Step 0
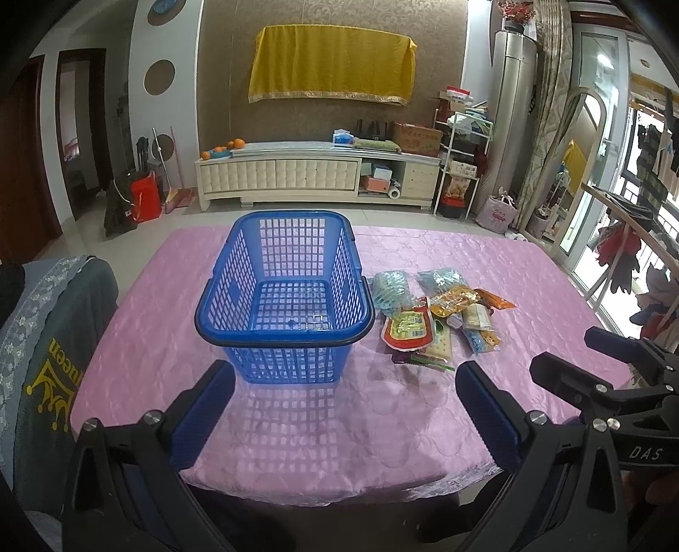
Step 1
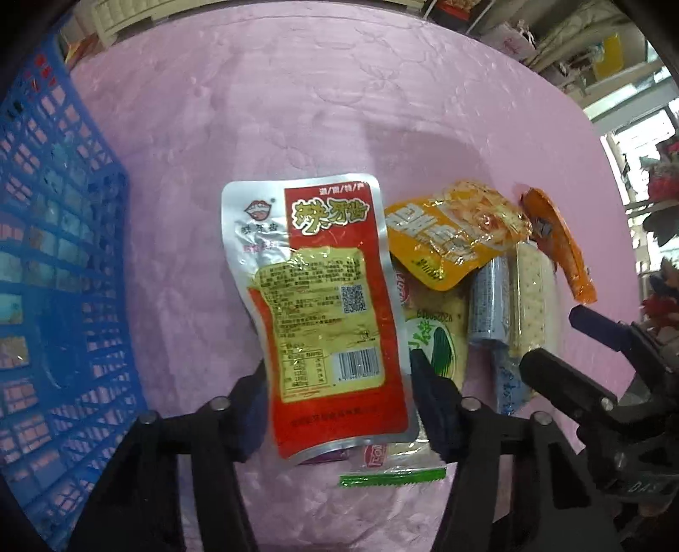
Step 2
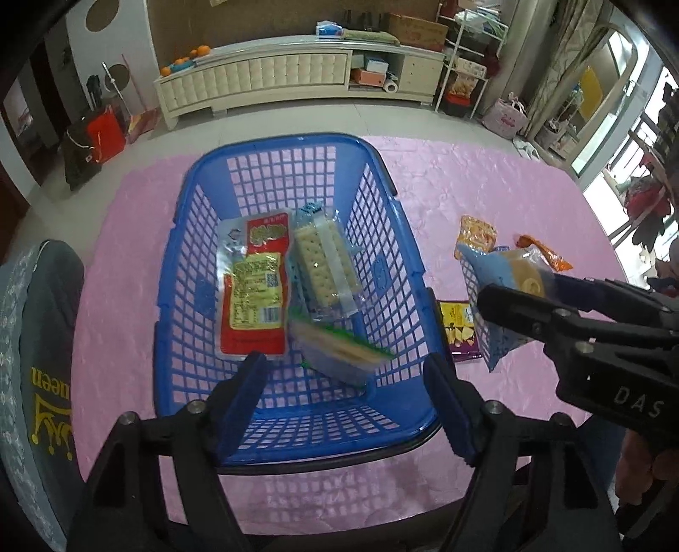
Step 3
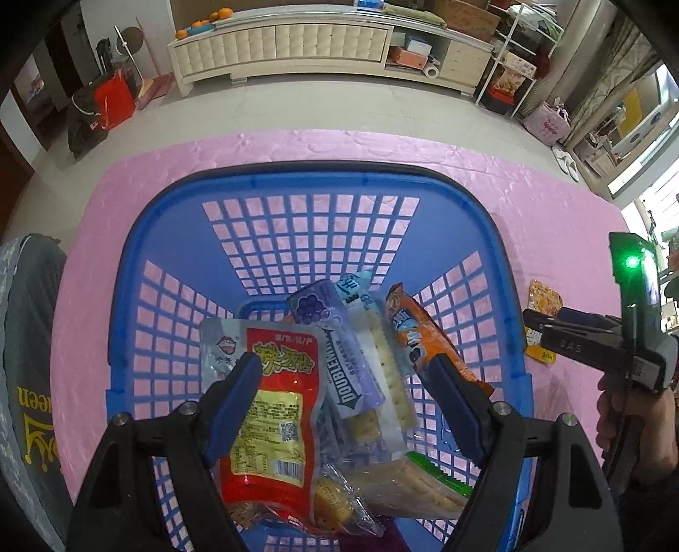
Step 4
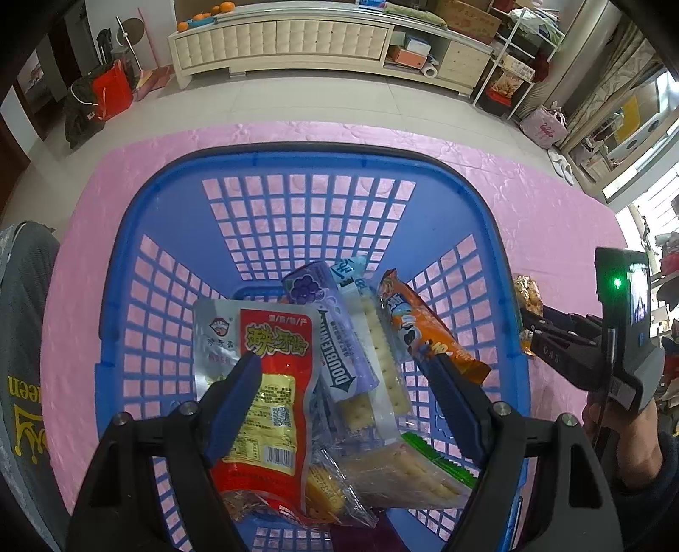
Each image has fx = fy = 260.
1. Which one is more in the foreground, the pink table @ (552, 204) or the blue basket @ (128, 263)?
the blue basket
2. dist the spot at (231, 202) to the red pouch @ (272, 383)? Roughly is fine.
0.1 metres
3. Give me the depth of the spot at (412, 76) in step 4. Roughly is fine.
1.0 metres
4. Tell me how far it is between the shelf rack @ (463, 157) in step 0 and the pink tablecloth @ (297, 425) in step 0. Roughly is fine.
1.9 metres
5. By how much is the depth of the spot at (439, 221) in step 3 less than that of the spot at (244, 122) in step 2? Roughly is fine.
1.0 metres
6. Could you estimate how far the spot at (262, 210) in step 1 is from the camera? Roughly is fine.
0.1 metres
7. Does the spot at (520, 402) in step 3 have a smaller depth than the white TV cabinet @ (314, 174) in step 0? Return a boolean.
true
